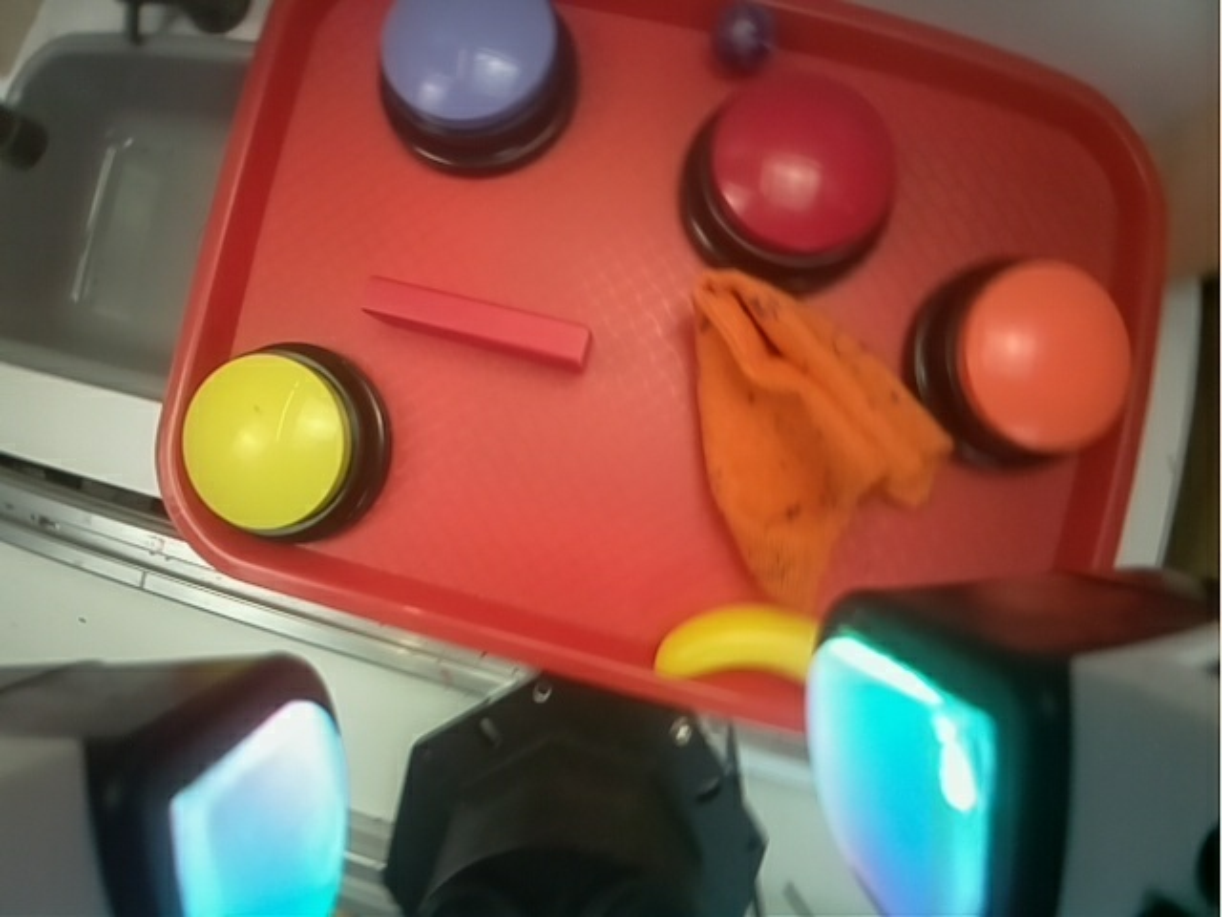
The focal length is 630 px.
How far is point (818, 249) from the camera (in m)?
0.236
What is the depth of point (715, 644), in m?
0.249
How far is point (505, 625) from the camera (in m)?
0.262
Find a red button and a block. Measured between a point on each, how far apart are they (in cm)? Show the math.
Red button: pixel (797, 167), depth ≈ 23.1 cm
Block: pixel (476, 319), depth ≈ 23.9 cm
Offset in the image plane ≈ 13.3 cm
Depth offset = 23.9 - 23.1 = 0.8 cm
Straight-line distance = √(offset in the image plane² + depth offset²) = √(13.3² + 0.8²) = 13.3 cm
